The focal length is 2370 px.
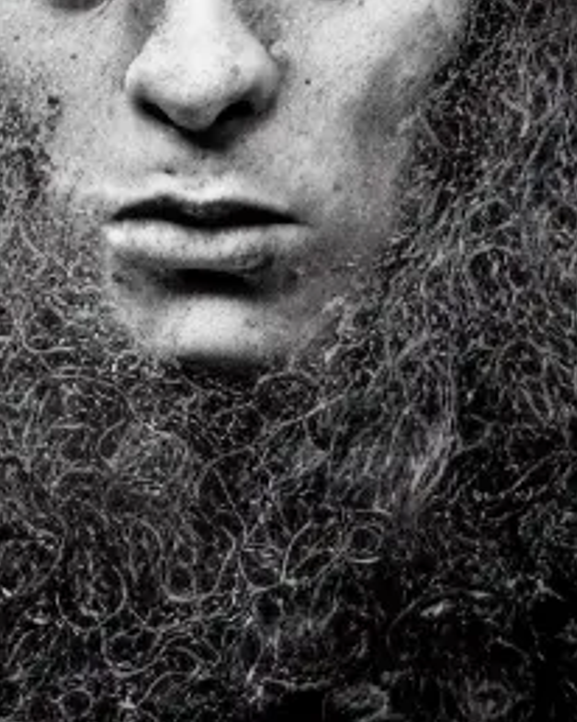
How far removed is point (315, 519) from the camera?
61.1 inches

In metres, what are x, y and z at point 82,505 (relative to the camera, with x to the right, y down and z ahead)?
(-0.13, 0.09, 1.55)

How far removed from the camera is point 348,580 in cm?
155

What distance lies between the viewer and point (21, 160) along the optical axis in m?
1.61

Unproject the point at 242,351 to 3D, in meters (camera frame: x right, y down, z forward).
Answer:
(-0.03, -0.01, 1.52)

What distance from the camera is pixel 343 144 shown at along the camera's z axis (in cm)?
155

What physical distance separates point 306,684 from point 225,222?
0.30 metres

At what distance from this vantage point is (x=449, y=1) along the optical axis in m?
1.62

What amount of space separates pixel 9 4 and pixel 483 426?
0.43m

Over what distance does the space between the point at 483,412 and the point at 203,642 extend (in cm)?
25

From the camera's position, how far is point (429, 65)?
63.1 inches

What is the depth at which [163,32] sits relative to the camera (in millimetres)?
1492

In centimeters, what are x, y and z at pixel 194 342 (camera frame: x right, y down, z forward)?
(-6, -1, 152)

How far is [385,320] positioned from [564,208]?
178 mm

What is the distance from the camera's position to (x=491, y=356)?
1.61 meters

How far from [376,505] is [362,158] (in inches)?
9.0

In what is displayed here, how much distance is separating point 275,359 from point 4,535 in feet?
0.73

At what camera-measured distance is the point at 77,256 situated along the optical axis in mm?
1557
